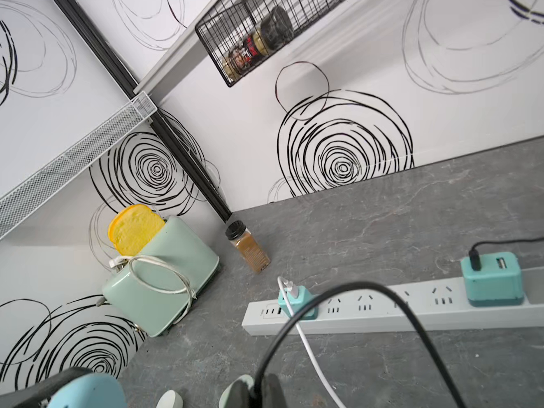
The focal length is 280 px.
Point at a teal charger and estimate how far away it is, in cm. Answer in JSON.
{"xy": [493, 285], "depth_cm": 27.6}
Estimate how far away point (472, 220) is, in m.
0.407
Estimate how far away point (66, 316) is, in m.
0.625
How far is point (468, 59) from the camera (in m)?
0.451
